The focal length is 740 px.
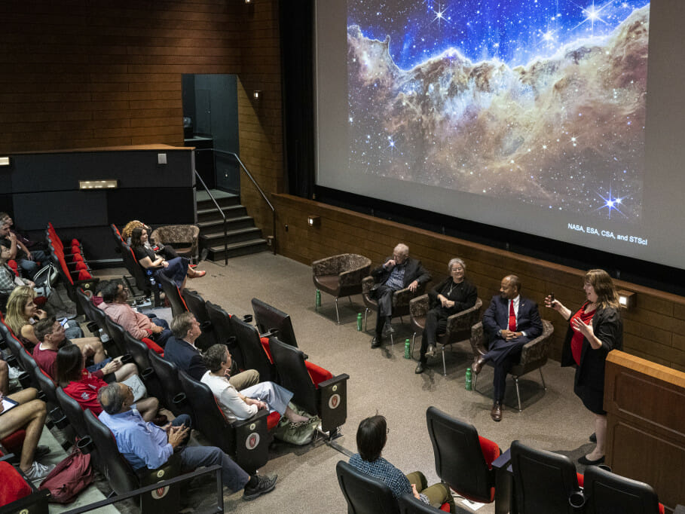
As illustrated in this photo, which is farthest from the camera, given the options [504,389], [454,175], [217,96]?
[217,96]

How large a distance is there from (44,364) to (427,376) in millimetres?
3470

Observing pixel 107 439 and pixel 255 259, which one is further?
pixel 255 259

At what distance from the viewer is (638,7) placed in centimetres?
651

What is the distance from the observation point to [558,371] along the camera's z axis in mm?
7315

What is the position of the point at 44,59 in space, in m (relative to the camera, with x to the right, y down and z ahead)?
(-4.27, -2.84, 10.60)

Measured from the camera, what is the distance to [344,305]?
364 inches

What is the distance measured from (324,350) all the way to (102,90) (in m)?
5.89

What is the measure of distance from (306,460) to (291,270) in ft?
17.5

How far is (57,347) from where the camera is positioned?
5.68m

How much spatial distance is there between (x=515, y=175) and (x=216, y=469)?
15.9 ft

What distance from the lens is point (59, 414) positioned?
5.11 meters

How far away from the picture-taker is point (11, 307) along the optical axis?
6411 millimetres

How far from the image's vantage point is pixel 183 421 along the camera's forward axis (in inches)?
203

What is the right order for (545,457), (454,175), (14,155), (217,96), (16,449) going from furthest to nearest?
1. (217,96)
2. (14,155)
3. (454,175)
4. (16,449)
5. (545,457)

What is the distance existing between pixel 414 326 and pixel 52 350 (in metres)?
3.48

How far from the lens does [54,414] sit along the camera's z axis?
5.12m

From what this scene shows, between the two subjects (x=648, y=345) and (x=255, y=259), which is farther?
(x=255, y=259)

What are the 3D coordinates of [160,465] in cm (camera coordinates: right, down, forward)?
(-113, 130, 461)

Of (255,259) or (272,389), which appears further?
(255,259)

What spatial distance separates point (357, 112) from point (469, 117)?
82.8 inches

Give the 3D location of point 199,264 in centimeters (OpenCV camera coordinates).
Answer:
(-214, 12, 1104)

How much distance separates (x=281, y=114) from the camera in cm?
1122
